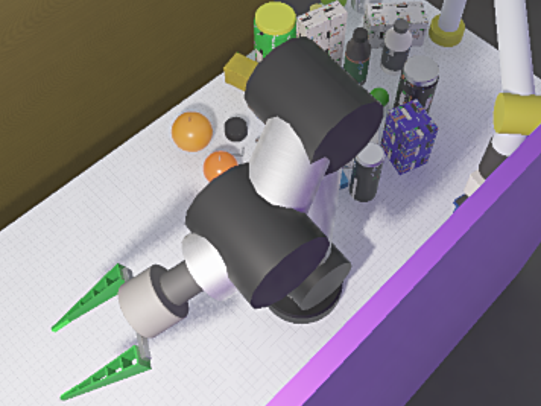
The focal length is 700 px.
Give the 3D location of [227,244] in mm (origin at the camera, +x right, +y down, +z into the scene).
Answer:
(-43, 41, 718)

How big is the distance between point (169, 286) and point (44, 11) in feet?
3.15

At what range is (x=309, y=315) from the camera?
1.17 meters

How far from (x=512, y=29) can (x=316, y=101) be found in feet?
1.41

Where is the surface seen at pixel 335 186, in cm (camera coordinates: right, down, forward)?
(8.2, -2.1, 87.6)

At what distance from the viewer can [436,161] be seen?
1.35 m

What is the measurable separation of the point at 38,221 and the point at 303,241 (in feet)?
2.46

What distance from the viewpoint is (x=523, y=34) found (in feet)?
3.21

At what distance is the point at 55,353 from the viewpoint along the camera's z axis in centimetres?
118.4

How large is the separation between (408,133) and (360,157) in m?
0.11

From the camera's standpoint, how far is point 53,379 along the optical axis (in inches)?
45.82

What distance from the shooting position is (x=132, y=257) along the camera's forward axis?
126.4 centimetres

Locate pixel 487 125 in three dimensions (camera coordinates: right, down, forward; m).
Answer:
(0.446, -0.159, 1.394)

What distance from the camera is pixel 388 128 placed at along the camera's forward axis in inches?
51.03

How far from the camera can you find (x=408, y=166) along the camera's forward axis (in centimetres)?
132.0

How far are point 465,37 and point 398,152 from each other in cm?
40.1

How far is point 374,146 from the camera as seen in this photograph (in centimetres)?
121.1

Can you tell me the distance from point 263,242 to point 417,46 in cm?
94.7
